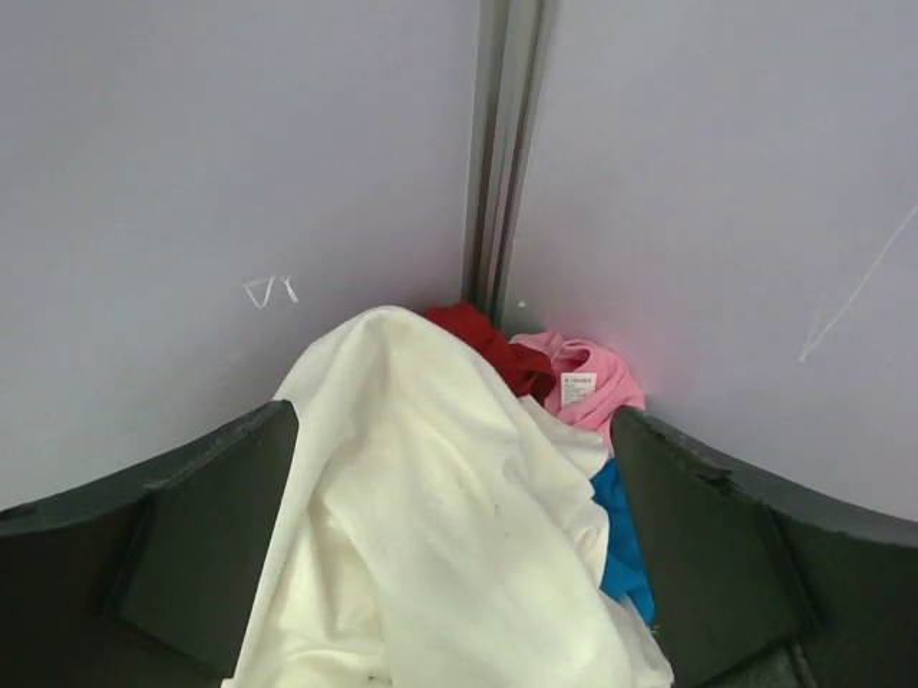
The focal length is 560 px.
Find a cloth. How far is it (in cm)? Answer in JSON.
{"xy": [524, 369], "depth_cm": 39.2}
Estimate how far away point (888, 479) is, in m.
0.360
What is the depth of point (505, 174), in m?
0.401
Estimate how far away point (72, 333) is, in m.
0.226
